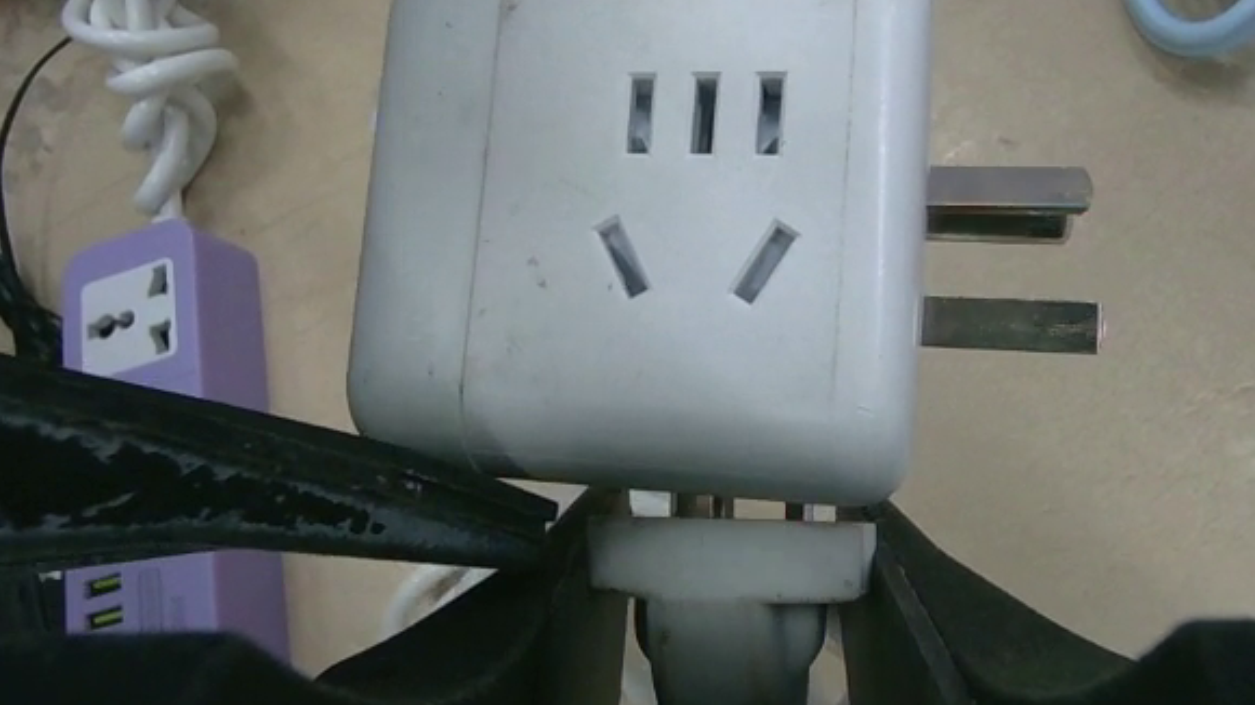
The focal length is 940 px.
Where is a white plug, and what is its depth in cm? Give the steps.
Position in the image: (639, 297)
Endpoints: (371, 187), (922, 226)
Apparent span = sqrt((922 - 371)**2 + (226 - 187)**2) = 552 px
Physical span ~ 5.4 cm
Depth = focal length * physical span / apparent span = 940 * 5.4 / 552 = 9.2 cm
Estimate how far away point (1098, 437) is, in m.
0.26
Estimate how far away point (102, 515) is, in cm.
6.5
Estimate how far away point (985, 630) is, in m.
0.08
